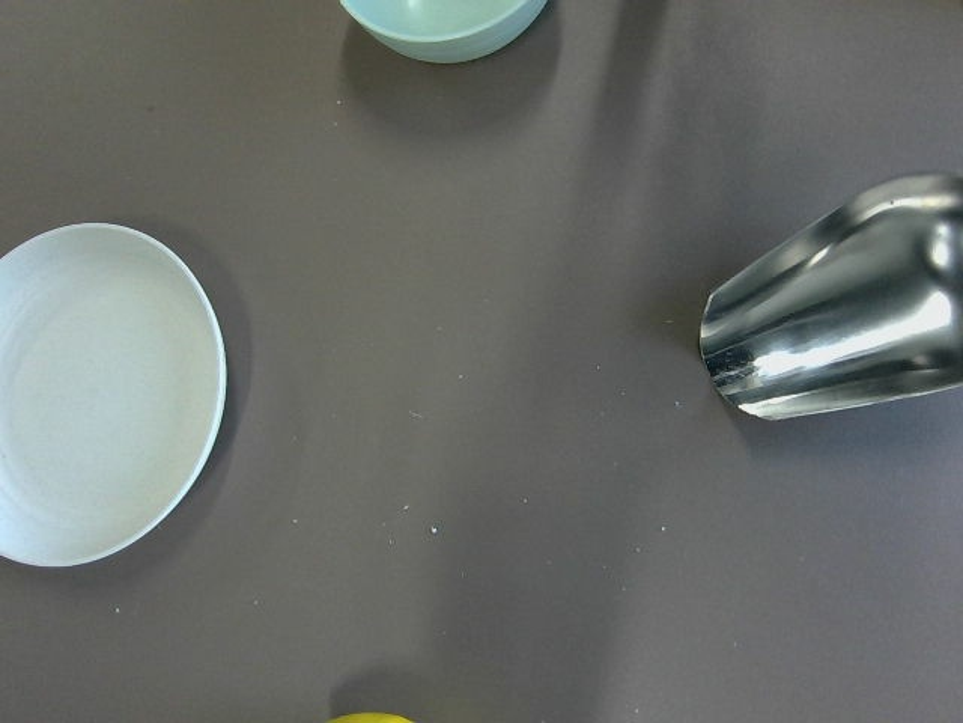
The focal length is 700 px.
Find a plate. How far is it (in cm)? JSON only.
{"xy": [112, 345], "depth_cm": 42.7}
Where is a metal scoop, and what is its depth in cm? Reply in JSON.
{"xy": [844, 320], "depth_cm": 32.3}
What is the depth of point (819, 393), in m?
0.322
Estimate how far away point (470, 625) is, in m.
0.355
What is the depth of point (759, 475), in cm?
33.9
